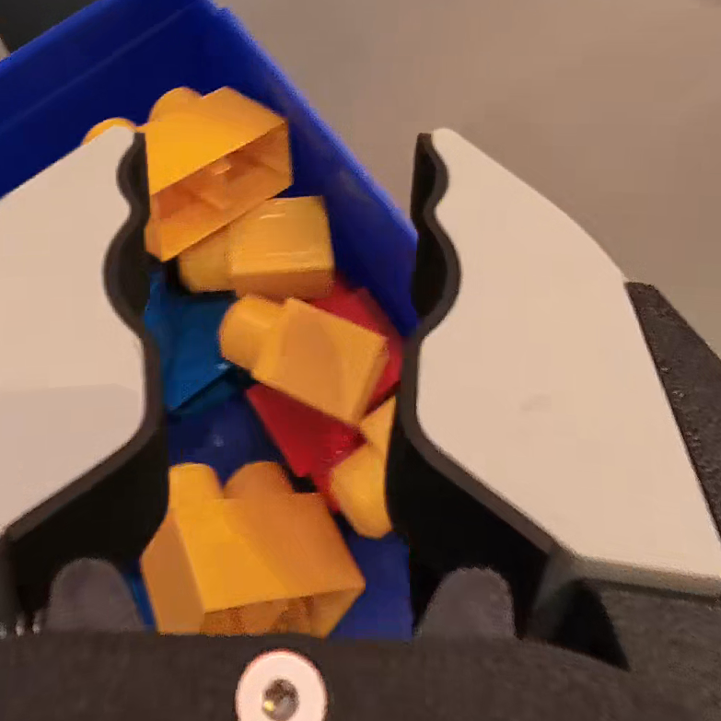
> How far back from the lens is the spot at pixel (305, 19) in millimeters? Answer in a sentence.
The range from the camera to the spot at pixel (305, 19) is 360 mm.
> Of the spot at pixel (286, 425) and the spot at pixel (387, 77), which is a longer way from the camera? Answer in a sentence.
Between the spot at pixel (286, 425) and the spot at pixel (387, 77), the more distant from the lens is the spot at pixel (387, 77).
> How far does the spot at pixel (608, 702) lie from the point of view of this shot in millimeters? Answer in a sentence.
The spot at pixel (608, 702) has a depth from the camera of 59 mm.
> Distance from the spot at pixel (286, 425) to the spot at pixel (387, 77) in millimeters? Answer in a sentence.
A straight line from the spot at pixel (387, 77) to the spot at pixel (286, 425) would be 178 mm long.
